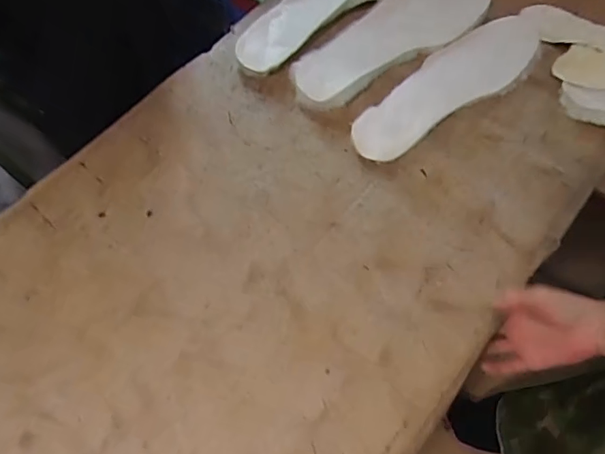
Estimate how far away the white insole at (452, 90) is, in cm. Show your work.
Endpoints: (352, 144), (537, 31)
Real size ≈ 26.4 cm
Size in pixels = √((537 - 352)² + (144 - 31)²) = 217 px
Focal length ≈ 490 px
Distance from the camera = focal length · real size / size in pixels = 490 · 26.4 / 217 = 59.6 cm
